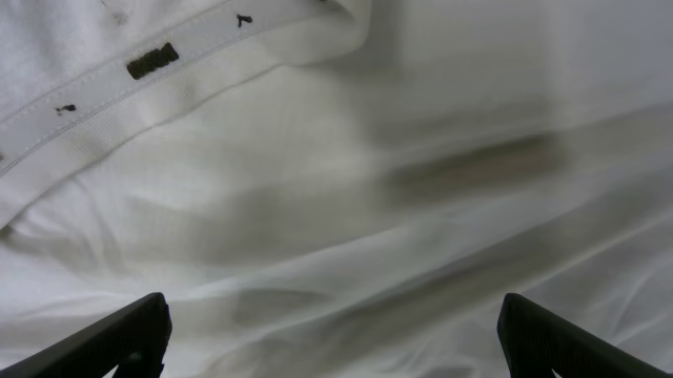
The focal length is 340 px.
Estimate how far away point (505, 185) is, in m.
0.134
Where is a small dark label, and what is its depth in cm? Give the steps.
Location: (153, 60)
Endpoints: (129, 72), (174, 49)
Size in pixels = sqrt((174 - 129)^2 + (72 - 49)^2) = 51 px
Physical size ≈ 1.5 cm
Distance = focal length * physical size / size in pixels = 340 * 1.5 / 51 = 10.0 cm
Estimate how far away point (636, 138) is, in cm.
13.2
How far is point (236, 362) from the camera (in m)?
0.161
